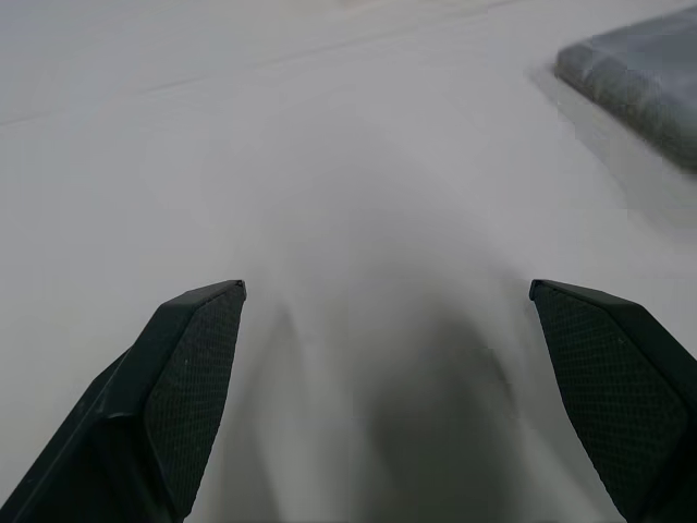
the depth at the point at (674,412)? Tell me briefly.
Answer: Along the camera's viewing axis, the point at (674,412) is 5.9cm out.
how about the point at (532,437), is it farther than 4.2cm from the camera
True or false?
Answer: true
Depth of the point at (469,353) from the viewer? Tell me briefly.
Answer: The point at (469,353) sits 11.4cm from the camera.
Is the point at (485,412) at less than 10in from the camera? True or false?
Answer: true
